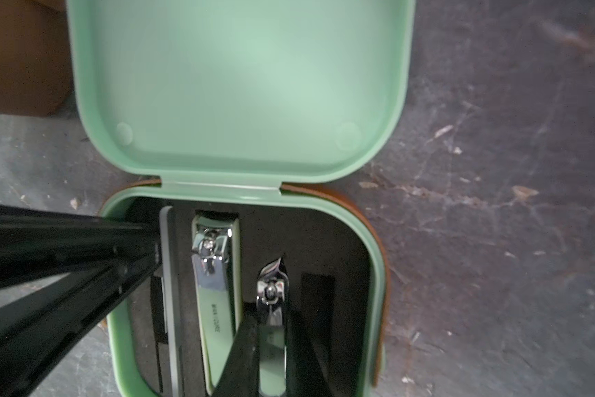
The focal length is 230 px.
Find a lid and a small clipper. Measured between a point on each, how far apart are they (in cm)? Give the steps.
Lid: at (236, 90), depth ≈ 8.0 cm
Small clipper: at (215, 247), depth ≈ 8.7 cm
Difference across the image ≈ 5.2 cm
Depth difference = 8.7 − 8.0 = 0.7 cm
Straight-line distance = √(difference across the image² + depth difference²) = √(5.2² + 0.7²) = 5.2 cm
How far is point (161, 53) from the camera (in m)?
0.082
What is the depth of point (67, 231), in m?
0.066
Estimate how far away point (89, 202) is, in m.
0.113
